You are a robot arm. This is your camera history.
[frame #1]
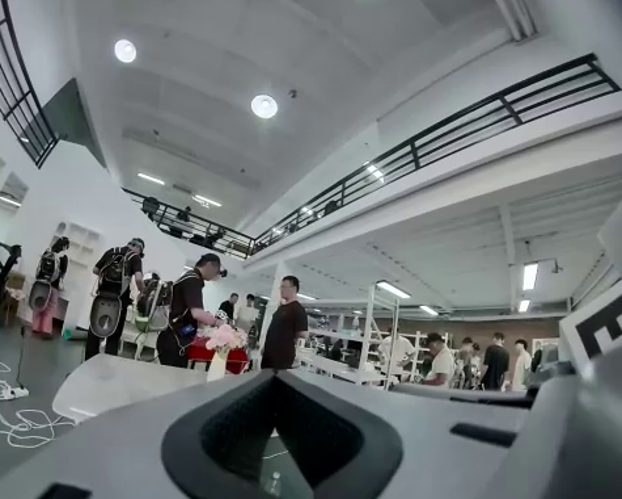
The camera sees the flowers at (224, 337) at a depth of 2.4 ft.
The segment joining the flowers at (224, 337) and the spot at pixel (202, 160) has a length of 25.1 ft.
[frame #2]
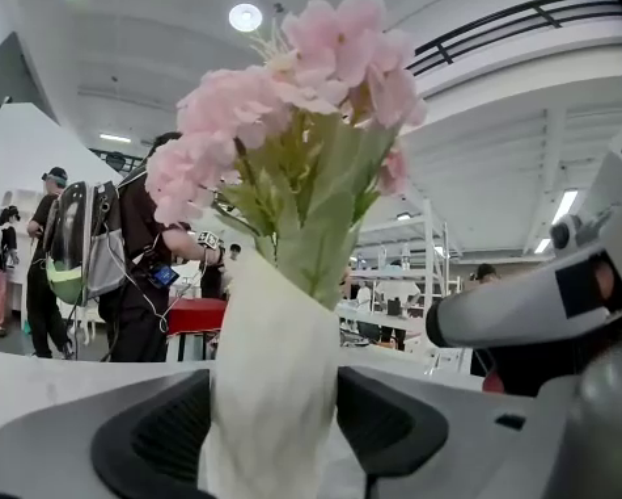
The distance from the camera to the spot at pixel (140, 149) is 18.5 ft.
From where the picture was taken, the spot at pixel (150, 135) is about 17.8 ft away.
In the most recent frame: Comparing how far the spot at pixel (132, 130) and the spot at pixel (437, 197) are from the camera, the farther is the spot at pixel (132, 130).
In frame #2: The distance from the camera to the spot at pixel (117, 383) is 0.6 ft.
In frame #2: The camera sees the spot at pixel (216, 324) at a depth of 3.9 ft.
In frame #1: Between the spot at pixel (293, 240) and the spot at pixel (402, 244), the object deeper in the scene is the spot at pixel (293, 240).
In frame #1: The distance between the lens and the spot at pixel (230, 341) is 2.4 ft.
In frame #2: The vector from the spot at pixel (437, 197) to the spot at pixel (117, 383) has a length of 13.7 ft.
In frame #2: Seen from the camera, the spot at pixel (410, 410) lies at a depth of 0.2 ft.
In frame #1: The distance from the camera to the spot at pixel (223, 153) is 20.1 ft.
